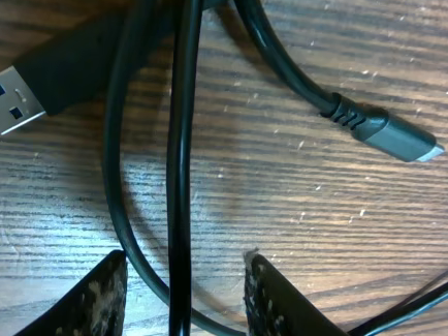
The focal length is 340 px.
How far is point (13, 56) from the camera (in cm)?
7.5
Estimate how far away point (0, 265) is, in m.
0.101
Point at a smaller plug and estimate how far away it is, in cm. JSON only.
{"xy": [379, 128], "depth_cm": 9.6}
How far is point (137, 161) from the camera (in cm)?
9.2
